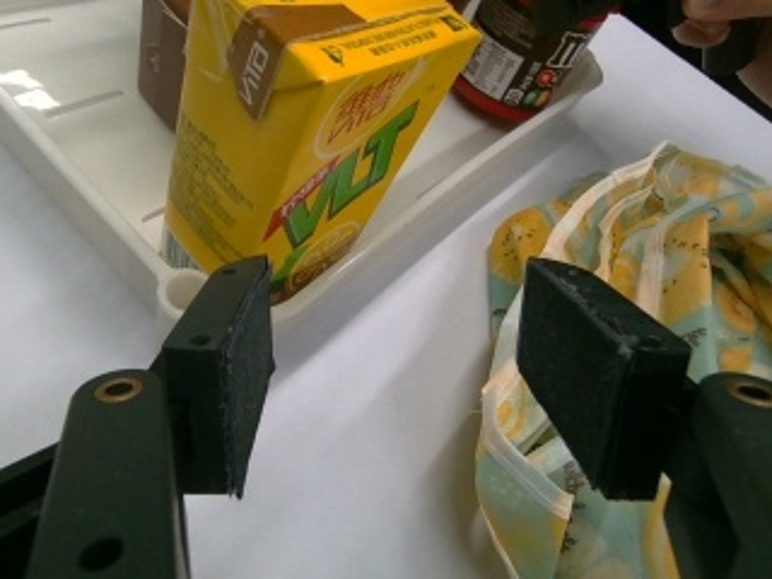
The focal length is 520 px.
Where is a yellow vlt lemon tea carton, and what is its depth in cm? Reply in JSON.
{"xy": [322, 78], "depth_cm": 10.4}
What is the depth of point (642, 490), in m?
0.077
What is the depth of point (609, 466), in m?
0.076
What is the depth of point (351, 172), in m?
0.155
